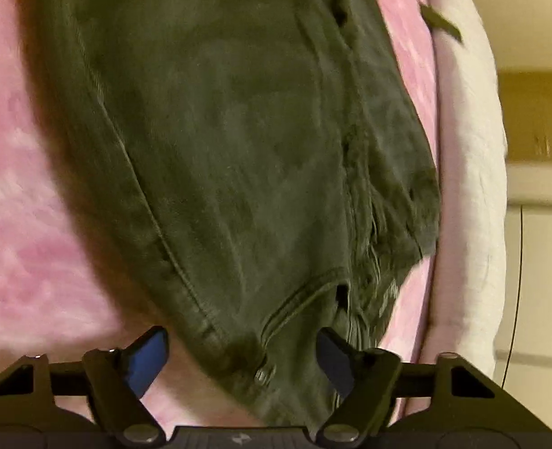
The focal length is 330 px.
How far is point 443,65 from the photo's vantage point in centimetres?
72.9

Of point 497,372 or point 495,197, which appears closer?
point 495,197

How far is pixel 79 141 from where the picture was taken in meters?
0.106

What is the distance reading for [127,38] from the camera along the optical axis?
111mm

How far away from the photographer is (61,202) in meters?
0.107

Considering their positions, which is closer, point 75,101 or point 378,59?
point 75,101

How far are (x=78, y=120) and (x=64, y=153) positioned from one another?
0.015m

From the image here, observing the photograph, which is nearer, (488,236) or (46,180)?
(46,180)

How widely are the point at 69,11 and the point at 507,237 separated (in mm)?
2160

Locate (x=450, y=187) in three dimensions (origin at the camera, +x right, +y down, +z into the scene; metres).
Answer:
(0.361, -0.082, 0.611)

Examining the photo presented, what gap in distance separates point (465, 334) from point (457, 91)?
0.578m

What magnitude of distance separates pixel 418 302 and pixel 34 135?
511 mm

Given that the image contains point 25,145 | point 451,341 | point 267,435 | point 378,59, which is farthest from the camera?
point 451,341

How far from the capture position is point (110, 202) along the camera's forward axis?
0.117 meters

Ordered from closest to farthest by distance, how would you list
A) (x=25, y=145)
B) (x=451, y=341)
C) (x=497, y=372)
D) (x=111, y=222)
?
(x=25, y=145), (x=111, y=222), (x=451, y=341), (x=497, y=372)

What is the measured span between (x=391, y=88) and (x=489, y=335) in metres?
0.451

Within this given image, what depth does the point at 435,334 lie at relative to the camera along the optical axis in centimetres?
51.6

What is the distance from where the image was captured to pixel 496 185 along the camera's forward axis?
675 mm

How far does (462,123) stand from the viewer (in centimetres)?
65.8

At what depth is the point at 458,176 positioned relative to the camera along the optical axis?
2.006 feet

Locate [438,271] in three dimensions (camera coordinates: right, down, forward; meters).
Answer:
(0.308, 0.080, 0.567)

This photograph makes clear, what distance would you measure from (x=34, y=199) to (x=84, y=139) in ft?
0.096

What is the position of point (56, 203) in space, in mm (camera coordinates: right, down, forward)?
(-82, -10, 105)
